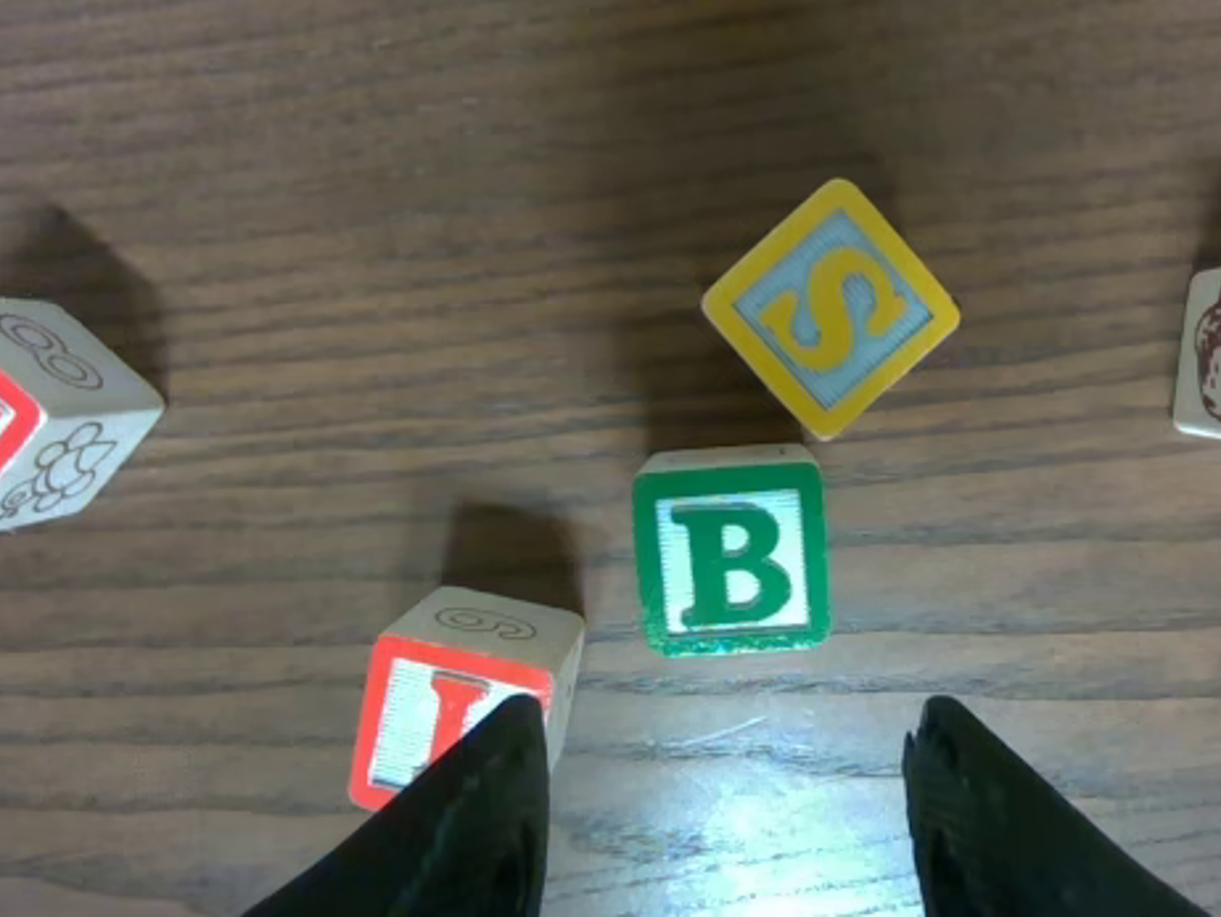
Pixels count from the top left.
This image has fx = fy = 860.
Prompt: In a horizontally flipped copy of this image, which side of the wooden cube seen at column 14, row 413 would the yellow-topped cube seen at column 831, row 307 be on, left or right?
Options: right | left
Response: left

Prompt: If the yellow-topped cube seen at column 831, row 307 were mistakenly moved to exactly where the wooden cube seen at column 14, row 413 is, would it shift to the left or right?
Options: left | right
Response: left

